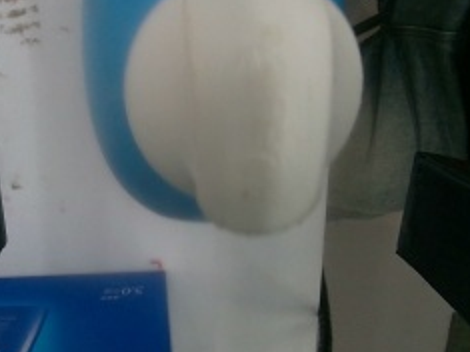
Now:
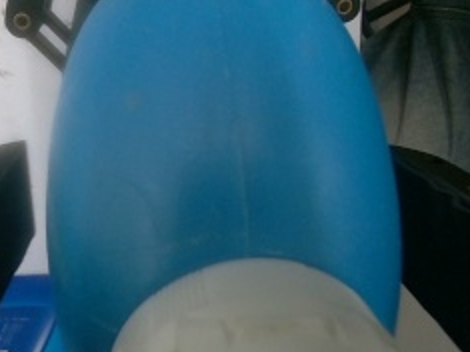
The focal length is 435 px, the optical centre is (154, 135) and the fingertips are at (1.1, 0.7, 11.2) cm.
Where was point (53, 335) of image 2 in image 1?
[41, 333]
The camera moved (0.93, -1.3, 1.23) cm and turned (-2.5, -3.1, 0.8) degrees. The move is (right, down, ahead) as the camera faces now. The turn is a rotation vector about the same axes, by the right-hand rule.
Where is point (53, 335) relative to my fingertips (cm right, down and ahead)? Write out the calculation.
Same point in image 1: (41, 333)
Lens distortion: small
Corrected for the turn = (41, 333) rotated by (2.5, 3.1, -0.8) degrees = (70, 310)
Parallax in y = 310 - 335 = -25 px
Pixels from centre = 310 - 135 = 175 px
Depth = (focal length * move down - pixels from centre * move ahead) / parallax = (435 * (-1.3) - 175 * 1.23) / (-25) = (-565.5 - 215.25) / (-25) = -780.75 / (-25) = 31.2 cm
Right of the camera = (x - centre x) * depth / focal length = (53 - 154) * 31.2 / 435 = -7.2 cm
Down from the camera = (y - centre y) * depth / focal length = (335 - 135) * 31.2 / 435 = 14.3 cm
From the fingertips = (right, down, depth) - fingertips = (-7.2, 14.3, 31.2) - (1.1, 0.7, 11.2) = (-8.3, 13.6, 20.0) cm
Would the fingertips close on that exact spot? no
